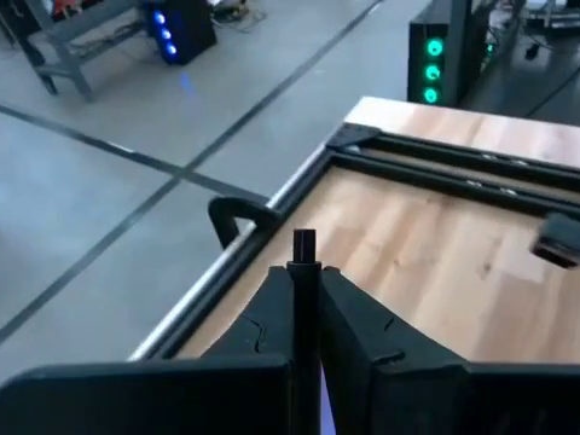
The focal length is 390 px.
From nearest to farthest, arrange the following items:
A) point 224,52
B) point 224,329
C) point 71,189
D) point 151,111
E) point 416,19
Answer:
1. point 224,329
2. point 416,19
3. point 71,189
4. point 151,111
5. point 224,52

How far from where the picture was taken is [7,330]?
4.824ft

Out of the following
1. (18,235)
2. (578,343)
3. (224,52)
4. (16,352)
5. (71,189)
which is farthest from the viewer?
(224,52)

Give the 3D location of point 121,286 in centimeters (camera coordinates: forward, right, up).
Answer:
(152.5, -66.8, -27.5)

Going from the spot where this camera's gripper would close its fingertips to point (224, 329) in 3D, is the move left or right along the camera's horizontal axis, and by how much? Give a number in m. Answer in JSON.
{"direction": "left", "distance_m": 0.075}

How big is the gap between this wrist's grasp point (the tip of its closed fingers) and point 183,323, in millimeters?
329

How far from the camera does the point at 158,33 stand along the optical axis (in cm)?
285.2

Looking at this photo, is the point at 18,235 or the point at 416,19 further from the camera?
the point at 18,235

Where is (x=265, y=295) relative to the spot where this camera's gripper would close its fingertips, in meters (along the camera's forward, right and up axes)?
(-0.024, -0.013, 0.003)

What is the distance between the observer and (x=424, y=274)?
1.309 feet

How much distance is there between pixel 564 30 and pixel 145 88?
2511 millimetres

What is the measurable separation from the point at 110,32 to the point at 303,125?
224.5cm

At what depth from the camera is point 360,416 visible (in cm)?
6.7

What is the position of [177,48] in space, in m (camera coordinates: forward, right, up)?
(2.880, -0.840, 1.250)

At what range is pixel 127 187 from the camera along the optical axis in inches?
78.49

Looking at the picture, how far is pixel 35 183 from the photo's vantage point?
7.191ft

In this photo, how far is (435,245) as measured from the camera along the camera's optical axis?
0.422m

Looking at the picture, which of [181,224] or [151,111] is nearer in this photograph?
[181,224]

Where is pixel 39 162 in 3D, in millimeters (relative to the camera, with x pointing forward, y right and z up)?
(2344, -1537, 337)

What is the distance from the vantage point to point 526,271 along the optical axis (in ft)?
1.245

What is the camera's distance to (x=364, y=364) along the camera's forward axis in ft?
0.210

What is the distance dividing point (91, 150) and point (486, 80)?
219.0 centimetres

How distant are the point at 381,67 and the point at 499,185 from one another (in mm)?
2163

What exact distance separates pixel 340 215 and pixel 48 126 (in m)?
2.893

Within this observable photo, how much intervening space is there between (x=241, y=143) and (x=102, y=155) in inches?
33.75

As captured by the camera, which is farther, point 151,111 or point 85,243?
point 151,111

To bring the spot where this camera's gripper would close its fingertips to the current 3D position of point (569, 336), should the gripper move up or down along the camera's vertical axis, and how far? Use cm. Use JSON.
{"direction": "down", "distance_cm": 8.0}
